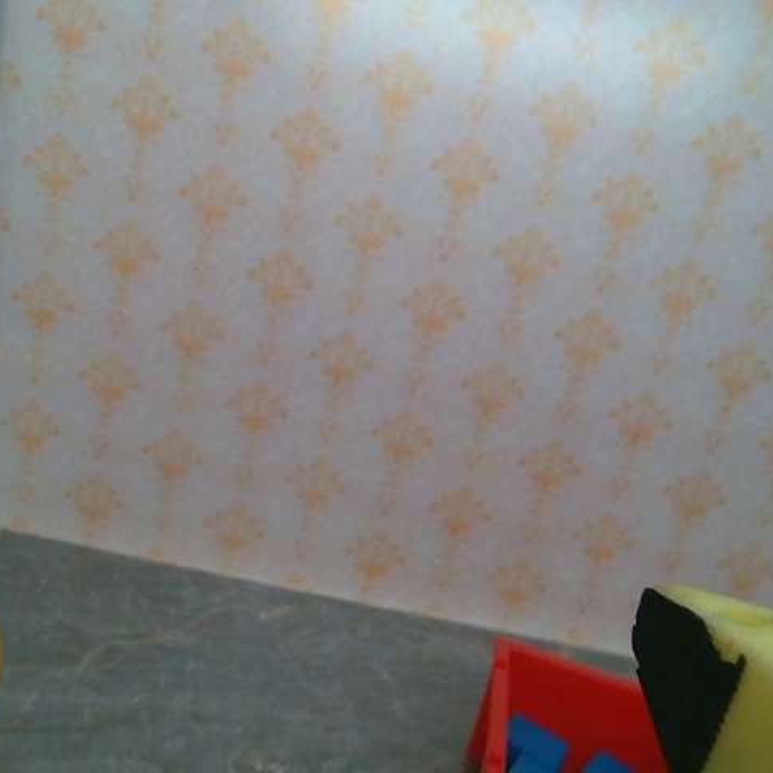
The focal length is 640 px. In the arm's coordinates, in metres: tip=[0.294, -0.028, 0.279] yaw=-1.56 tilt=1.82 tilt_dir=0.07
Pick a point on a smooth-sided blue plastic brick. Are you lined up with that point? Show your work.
Smooth-sided blue plastic brick: pixel (532, 741)
Going straight down, the gripper lands: below the image
Gap right in the image: about 0.185 m
Gap up in the image: about 0.278 m
Image right, in the arm's axes = (cos(yaw), sin(yaw)) = (cos(-1.56), sin(-1.56)) = (0.011, -1.000)
Image up, in the arm's axes = (-sin(yaw), cos(yaw)) = (1.000, 0.011)
Move = gap right * image right + gap up * image up = 0.185 * (0.011, -1.000) + 0.278 * (1.000, 0.011) = (0.280, -0.182) m
New position = tip + move = (0.294, -0.028) + (0.280, -0.182) = (0.574, -0.210) m
Distance to move = sqrt(0.280^2 + (-0.182)^2) = 0.334 m
Lined up (within 0.02 m)? 0.334 >= 0.02, so no
